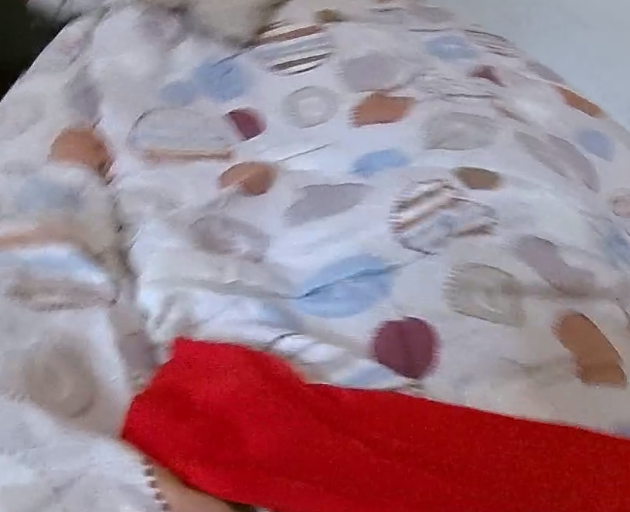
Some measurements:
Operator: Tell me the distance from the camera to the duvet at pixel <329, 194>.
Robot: about 423 mm
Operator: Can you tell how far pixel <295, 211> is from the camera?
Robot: about 415 mm
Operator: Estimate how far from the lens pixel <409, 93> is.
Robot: about 523 mm
